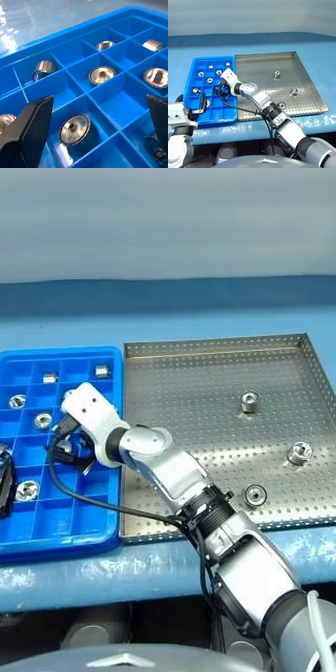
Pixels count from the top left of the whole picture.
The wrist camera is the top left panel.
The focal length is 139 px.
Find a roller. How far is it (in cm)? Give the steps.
Position in the image: (75, 128)
Endpoints: (62, 142), (87, 116)
Size in pixels = √((87 − 62)² + (142 − 116)²) = 36 px
Actual size ≈ 3.4 cm
Distance from the camera = focal length × actual size ÷ size in pixels = 139 × 3.4 ÷ 36 = 13.1 cm
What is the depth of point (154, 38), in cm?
22.9
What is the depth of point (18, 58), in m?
0.181
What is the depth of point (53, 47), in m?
0.200
